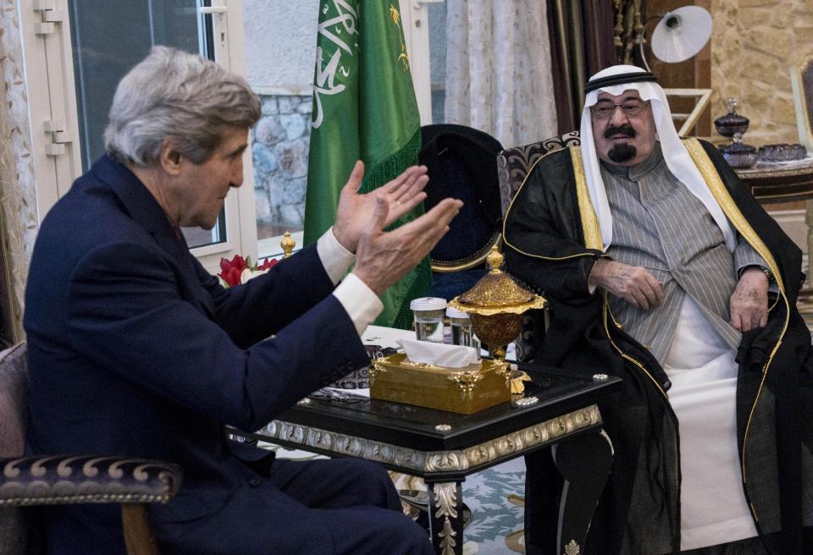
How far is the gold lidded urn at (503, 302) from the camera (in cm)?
247.1
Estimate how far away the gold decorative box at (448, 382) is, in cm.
225.6
